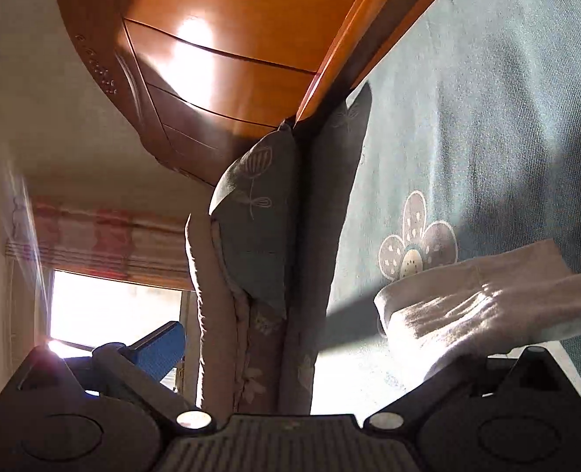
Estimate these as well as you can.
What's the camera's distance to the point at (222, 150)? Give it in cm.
102.8 centimeters.
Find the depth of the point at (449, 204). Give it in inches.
9.8 inches.
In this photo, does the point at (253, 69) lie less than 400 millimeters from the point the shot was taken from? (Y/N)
N.
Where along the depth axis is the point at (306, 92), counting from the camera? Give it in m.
0.576 meters.
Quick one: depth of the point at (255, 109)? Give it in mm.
701 millimeters.
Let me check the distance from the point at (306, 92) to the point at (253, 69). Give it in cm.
10.9 centimeters.
